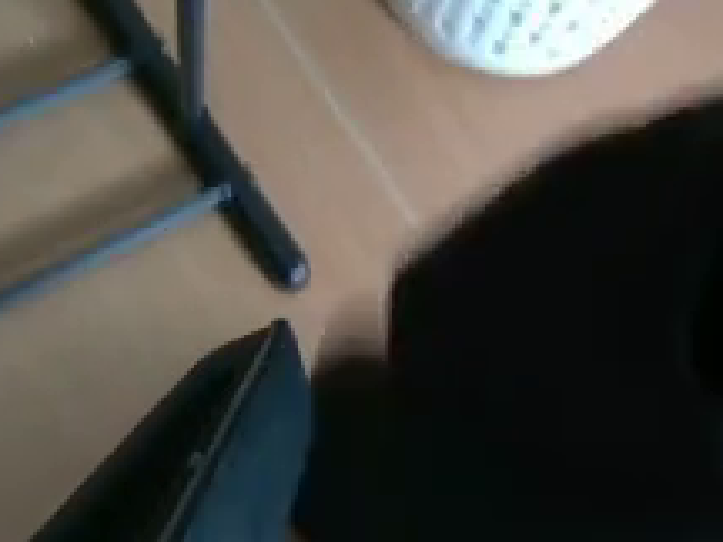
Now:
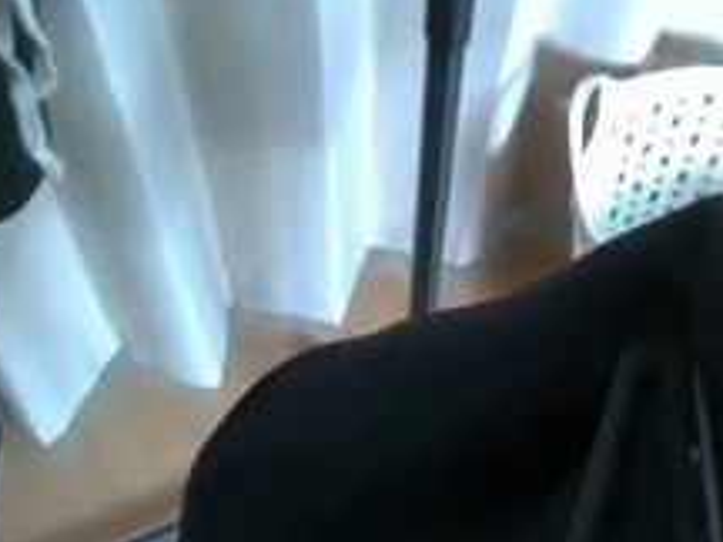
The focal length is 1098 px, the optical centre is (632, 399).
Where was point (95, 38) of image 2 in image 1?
out of view
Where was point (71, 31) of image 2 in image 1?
out of view
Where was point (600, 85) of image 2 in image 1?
out of view
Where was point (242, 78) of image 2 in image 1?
out of view
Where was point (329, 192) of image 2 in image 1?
out of view
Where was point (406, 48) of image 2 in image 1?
out of view
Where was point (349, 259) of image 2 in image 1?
out of view
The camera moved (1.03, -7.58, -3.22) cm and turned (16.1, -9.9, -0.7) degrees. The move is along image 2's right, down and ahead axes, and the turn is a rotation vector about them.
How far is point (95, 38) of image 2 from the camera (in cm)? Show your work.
Same point in image 1: out of view, so can't triangulate
Estimated depth ≈ 81.7 cm
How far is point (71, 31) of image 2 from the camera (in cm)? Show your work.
Same point in image 1: out of view, so can't triangulate
Estimated depth ≈ 81.2 cm
